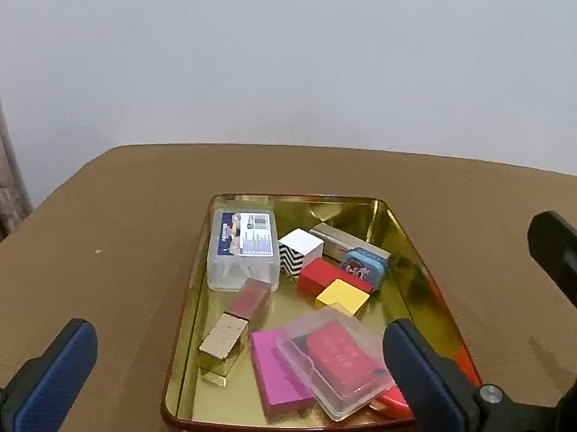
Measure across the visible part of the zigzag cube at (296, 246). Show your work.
True span ~ 3.3 cm
Opposite edges: (287, 235), (310, 263)
Apparent span = sqrt((310 - 287)**2 + (263 - 235)**2) = 36 px
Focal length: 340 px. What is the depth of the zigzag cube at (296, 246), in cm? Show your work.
Distance from the camera = focal length * true span / apparent span = 340 * 3.3 / 36 = 31.2 cm
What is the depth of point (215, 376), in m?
0.215
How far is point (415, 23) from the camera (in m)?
0.466
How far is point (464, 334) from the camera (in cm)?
22.8
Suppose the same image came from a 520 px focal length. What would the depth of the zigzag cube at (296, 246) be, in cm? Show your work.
Distance from the camera = focal length * true span / apparent span = 520 * 3.3 / 36 = 47.7 cm
